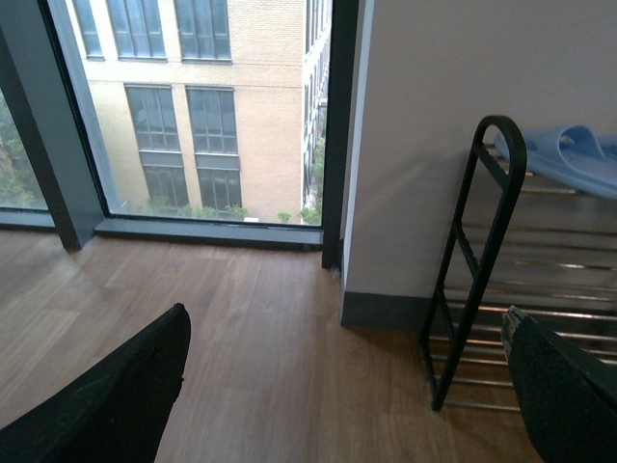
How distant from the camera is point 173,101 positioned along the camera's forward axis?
3.331 feet

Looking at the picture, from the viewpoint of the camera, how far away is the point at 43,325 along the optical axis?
0.90m

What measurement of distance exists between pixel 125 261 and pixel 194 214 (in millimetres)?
242

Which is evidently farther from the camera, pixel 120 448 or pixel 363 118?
pixel 363 118

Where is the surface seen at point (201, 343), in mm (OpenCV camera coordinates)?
(-230, 230, 831)

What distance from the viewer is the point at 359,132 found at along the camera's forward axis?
62.7 centimetres

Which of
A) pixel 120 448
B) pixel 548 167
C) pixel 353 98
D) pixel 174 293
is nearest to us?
pixel 120 448

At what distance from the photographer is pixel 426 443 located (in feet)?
2.09

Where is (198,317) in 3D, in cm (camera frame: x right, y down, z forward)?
(-25.9, 18.9, 90.2)

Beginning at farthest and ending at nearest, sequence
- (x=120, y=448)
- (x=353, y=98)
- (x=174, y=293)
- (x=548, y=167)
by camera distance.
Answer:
(x=174, y=293)
(x=353, y=98)
(x=548, y=167)
(x=120, y=448)

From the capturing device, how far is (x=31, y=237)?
1.21 metres

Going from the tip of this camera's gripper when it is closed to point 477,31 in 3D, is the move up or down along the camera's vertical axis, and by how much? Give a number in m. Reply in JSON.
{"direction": "up", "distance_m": 0.287}

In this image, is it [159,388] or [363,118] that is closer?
[159,388]

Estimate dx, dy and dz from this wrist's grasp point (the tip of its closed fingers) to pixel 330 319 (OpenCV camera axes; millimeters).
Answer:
(42, 170, 793)

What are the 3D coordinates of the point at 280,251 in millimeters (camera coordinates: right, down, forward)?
(-85, 42, 1155)

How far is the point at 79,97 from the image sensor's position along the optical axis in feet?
3.44

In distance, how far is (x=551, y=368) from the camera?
0.08 meters

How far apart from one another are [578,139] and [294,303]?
66.1 centimetres

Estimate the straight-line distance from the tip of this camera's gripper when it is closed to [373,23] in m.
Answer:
0.52

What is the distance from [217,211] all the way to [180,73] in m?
0.40

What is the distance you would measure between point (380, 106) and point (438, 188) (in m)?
0.16

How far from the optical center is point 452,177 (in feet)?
1.98

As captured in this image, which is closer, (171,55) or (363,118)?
(363,118)

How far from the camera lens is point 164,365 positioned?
82mm

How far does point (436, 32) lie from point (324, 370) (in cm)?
61.2

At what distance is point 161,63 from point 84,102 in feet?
0.93

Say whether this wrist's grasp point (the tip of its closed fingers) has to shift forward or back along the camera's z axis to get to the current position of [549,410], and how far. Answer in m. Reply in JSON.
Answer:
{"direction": "back", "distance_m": 0.024}
